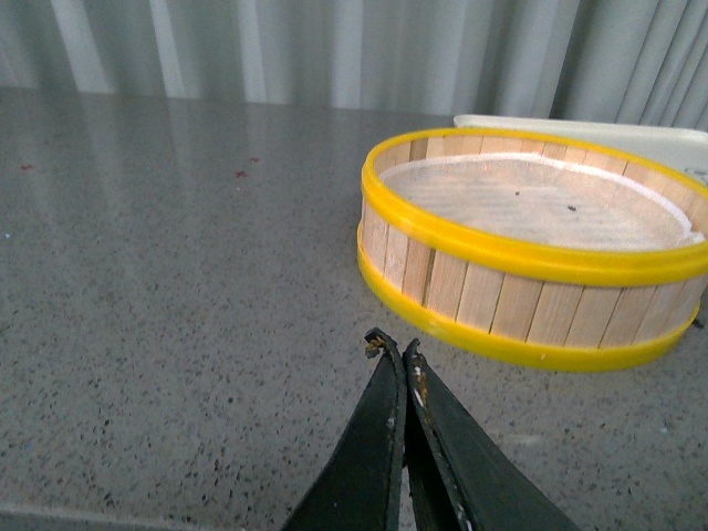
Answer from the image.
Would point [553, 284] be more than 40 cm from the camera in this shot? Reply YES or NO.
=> NO
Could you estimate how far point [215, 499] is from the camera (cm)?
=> ~15.6 cm
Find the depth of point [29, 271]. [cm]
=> ~27.6 cm
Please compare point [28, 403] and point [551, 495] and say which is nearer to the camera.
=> point [551, 495]
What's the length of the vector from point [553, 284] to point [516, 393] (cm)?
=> ~5.3 cm
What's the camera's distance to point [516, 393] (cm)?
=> ~20.5 cm
